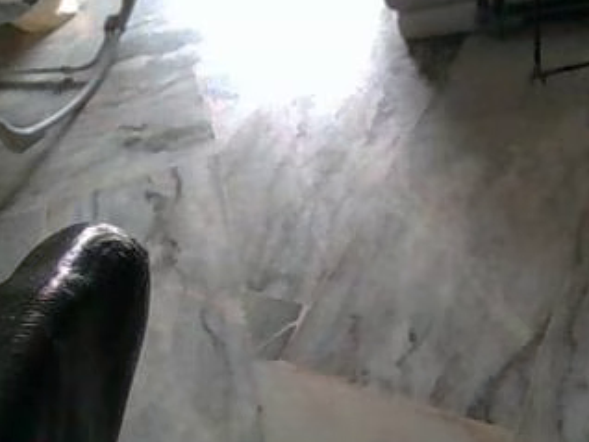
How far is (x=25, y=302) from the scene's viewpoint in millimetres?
76

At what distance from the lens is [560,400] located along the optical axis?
782 mm

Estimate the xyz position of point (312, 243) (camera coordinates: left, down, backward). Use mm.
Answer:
(-24, 31, -1022)

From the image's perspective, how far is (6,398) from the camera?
0.063 metres

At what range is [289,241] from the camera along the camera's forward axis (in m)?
1.034

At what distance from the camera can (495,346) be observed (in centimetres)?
84.6

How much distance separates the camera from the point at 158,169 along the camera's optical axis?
1.213m

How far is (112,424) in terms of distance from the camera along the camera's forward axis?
90mm

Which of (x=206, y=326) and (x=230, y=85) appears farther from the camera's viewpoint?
(x=230, y=85)

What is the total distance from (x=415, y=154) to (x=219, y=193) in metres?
0.299

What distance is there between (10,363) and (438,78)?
123.1cm

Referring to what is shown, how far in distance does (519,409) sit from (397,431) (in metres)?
0.132

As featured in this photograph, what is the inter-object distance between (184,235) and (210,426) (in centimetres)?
32.0

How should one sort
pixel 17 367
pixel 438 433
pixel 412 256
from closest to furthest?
pixel 17 367
pixel 438 433
pixel 412 256

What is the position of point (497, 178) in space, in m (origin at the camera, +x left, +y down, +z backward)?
(-0.284, -0.059, -1.040)

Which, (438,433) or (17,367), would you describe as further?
(438,433)

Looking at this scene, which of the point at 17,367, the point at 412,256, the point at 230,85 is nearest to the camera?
the point at 17,367

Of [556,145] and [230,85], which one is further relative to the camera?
[230,85]

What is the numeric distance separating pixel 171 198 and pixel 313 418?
459mm

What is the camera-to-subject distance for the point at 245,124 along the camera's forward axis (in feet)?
4.107

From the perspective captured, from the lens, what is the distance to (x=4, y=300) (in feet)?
0.252

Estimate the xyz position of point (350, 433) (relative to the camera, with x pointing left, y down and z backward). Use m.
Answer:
(-0.061, 0.230, -0.807)
